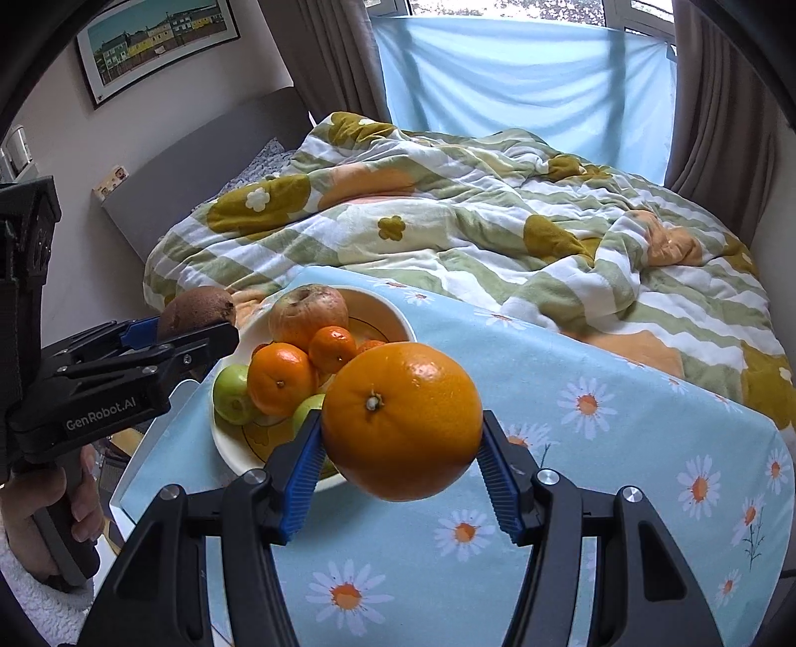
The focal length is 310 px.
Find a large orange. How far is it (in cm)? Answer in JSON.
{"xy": [402, 416], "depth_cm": 8.6}
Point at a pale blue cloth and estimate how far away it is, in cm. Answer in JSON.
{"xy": [391, 567], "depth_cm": 17.5}
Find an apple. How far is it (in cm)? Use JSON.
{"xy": [233, 403], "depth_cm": 22.8}
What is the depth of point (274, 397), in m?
0.21
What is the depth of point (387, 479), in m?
0.09
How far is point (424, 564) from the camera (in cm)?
17.3
